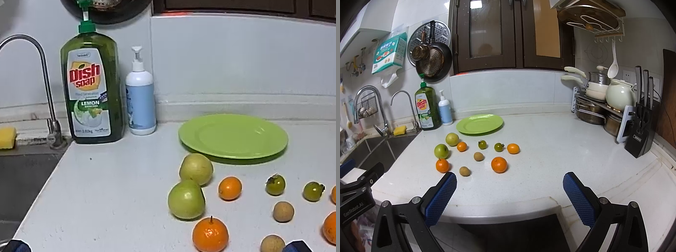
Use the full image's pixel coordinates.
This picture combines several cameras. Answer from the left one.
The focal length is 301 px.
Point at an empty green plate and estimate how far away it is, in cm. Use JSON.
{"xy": [233, 138], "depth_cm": 59.6}
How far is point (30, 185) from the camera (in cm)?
66.4
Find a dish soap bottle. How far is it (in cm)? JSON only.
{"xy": [92, 89], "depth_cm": 56.3}
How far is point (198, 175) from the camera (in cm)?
43.5
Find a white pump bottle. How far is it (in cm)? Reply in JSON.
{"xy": [140, 97], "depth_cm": 60.5}
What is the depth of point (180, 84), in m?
0.689
